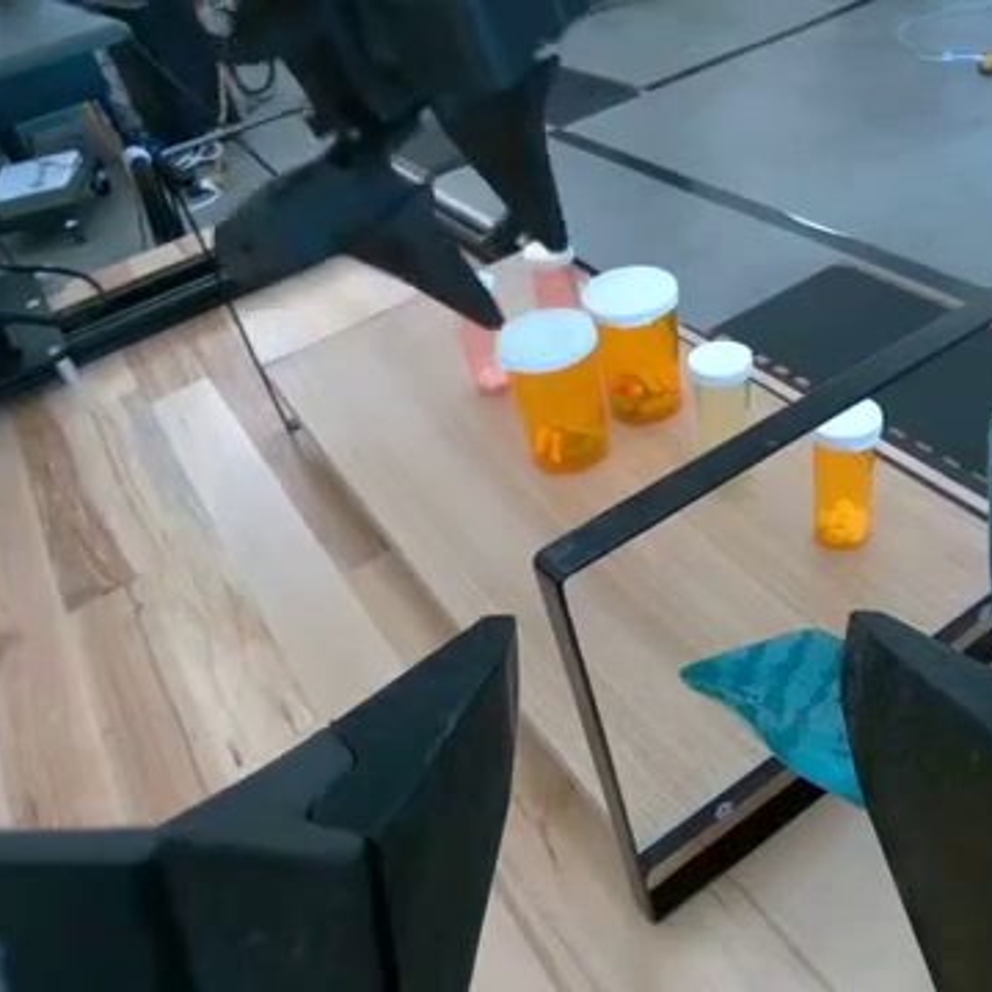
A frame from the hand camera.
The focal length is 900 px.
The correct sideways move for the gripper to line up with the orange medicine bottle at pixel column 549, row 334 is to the left.
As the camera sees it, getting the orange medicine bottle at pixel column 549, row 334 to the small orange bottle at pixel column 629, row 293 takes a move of 3.6 cm to the right, 2.3 cm up and 1.9 cm forward.
